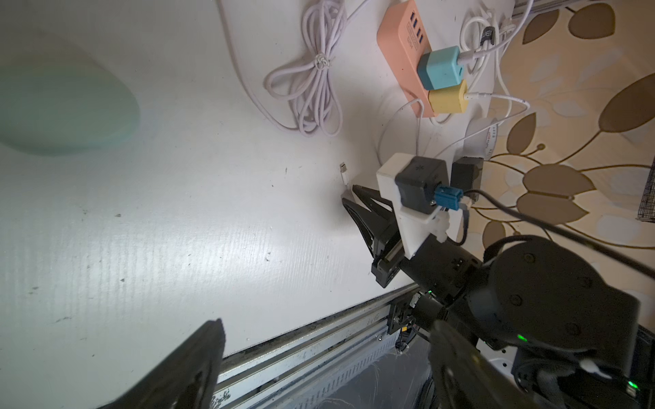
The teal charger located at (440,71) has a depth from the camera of 28.6 cm.
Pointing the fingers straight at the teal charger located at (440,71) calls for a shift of 14.3 cm to the right and 9.7 cm up.
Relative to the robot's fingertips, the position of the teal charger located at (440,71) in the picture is higher.
